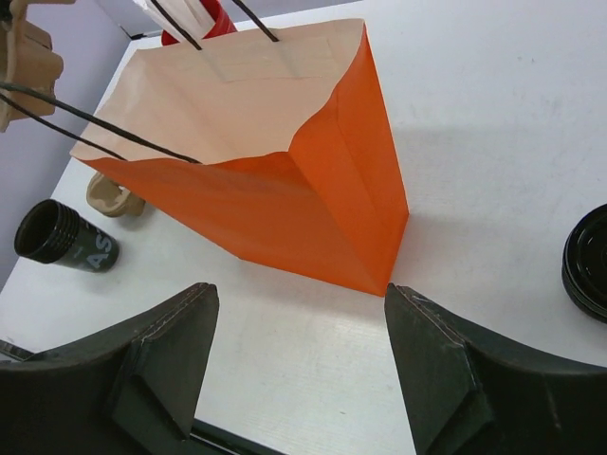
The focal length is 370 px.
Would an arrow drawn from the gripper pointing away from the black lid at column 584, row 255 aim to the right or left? left
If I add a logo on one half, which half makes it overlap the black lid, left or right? right
